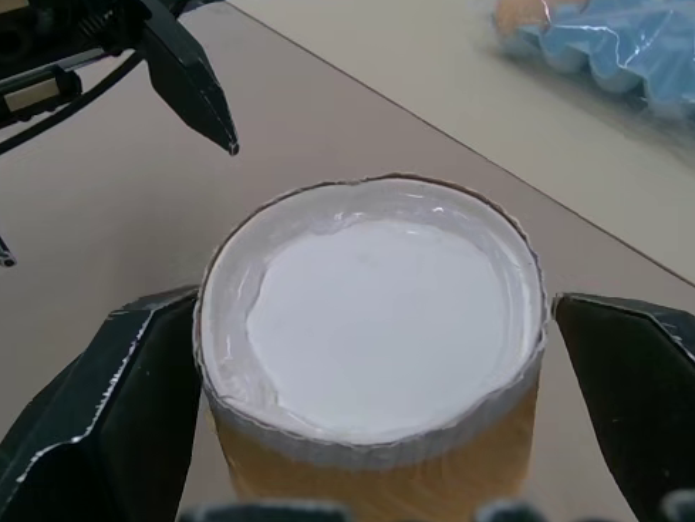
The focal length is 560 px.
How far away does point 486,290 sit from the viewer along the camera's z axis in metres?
0.082

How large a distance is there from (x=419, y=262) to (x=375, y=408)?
26 mm

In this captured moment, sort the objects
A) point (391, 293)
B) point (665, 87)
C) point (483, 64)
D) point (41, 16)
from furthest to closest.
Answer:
1. point (483, 64)
2. point (665, 87)
3. point (41, 16)
4. point (391, 293)

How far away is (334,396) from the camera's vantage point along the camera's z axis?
0.238 ft

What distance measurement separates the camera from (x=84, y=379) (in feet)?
0.211

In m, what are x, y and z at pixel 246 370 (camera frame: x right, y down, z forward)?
(-0.014, 0.015, 0.076)

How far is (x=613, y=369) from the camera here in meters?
0.085

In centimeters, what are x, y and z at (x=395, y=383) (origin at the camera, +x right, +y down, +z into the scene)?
(0.6, 1.6, 7.3)

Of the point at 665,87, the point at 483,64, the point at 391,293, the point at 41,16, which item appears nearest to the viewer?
the point at 391,293

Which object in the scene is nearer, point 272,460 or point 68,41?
point 272,460

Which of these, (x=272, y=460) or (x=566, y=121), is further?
(x=566, y=121)

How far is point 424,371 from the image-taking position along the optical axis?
0.074 meters

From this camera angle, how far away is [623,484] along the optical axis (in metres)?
0.080

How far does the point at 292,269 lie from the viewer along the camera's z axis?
8.9cm

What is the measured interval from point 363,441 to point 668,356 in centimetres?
4.0

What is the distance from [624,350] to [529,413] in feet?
0.059

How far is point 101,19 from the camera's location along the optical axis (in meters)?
0.199

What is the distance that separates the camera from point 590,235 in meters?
0.323

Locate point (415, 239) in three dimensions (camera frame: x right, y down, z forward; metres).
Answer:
(0.011, -0.003, 0.091)

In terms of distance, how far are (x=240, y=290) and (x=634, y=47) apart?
15.46 inches

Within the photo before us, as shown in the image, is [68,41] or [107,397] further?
[68,41]

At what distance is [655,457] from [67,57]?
0.211 metres

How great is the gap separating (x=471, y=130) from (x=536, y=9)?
122 mm
